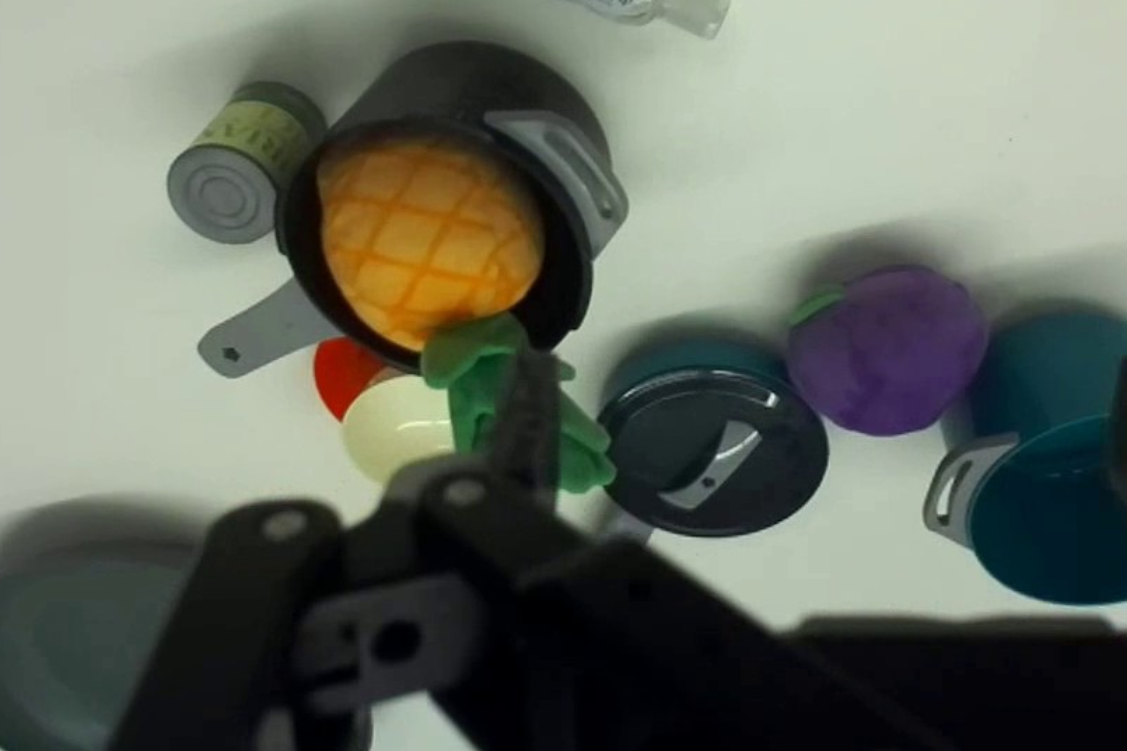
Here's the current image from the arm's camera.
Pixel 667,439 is 36 millimeters above the table.
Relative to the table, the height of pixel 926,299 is 39 millimeters.
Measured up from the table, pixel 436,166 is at 78 millimeters.
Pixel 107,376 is 0 millimeters above the table.
